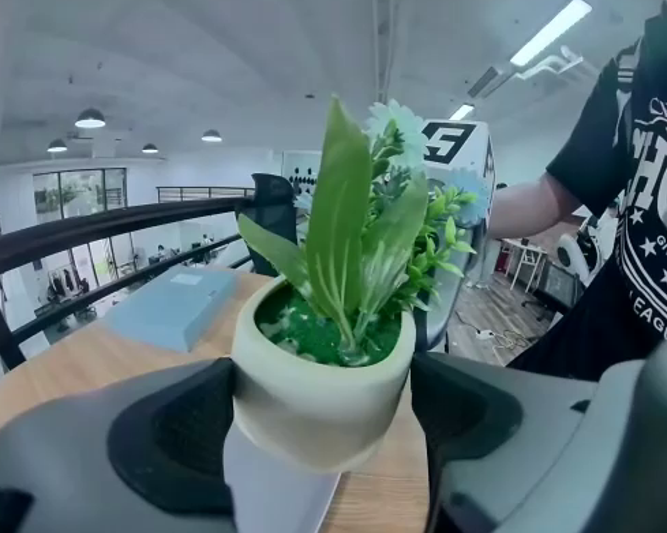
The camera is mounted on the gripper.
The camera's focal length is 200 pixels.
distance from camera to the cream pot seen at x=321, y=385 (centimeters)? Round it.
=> 6 centimeters
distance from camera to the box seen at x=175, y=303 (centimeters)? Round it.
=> 42 centimeters
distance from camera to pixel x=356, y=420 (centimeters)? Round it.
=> 7 centimeters
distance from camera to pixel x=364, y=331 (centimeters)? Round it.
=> 9 centimeters
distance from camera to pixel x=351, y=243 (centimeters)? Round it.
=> 7 centimeters
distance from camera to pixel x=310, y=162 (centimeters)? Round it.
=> 598 centimeters
